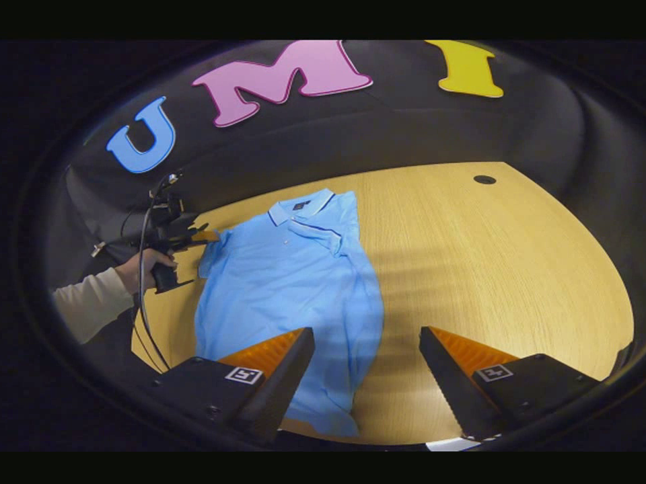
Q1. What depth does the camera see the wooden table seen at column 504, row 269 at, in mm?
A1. Maybe 197 millimeters.

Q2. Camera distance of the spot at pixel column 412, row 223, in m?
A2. The spot at pixel column 412, row 223 sits about 0.334 meters away.

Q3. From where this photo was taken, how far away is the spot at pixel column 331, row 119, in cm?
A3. I'd say 41.9 centimeters.

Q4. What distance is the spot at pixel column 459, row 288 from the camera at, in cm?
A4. Maybe 21.3 centimeters.

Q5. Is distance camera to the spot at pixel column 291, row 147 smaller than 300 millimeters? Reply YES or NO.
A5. NO

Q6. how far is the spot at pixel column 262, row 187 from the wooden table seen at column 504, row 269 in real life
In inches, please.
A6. Somewhere around 27.8 inches.

